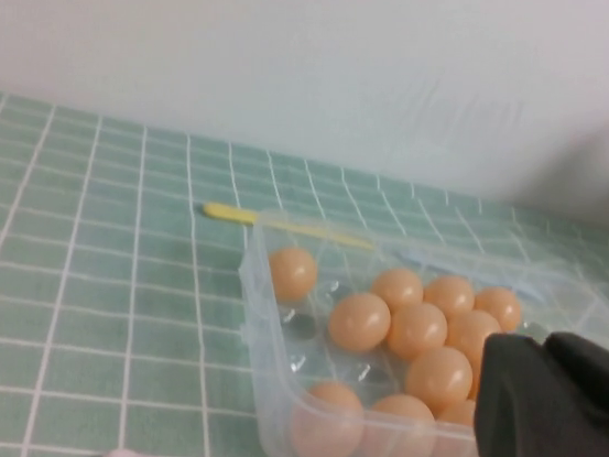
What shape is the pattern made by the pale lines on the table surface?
The lines form a grid of rectangles.
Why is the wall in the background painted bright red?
The wall in the background isn't red; it is a plain pale grey.
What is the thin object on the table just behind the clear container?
It is a long, thin yellow object, partly hidden behind the container.
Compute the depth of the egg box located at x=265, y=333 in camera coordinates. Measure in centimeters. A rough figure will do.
41 centimeters
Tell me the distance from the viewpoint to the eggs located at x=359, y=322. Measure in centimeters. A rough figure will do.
49 centimeters
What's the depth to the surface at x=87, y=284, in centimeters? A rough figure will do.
49 centimeters
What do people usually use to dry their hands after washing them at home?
A towel
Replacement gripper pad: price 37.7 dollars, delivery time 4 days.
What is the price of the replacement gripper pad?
37.7 dollars
